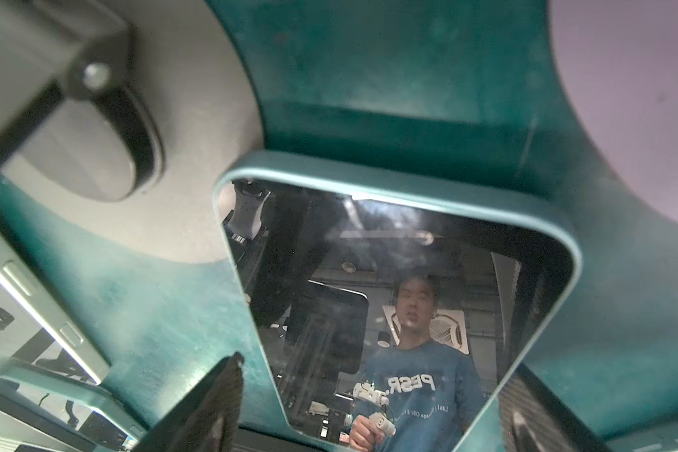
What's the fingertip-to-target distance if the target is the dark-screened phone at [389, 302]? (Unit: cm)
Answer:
3.3 cm.
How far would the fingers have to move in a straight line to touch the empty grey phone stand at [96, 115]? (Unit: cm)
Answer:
9.0 cm.
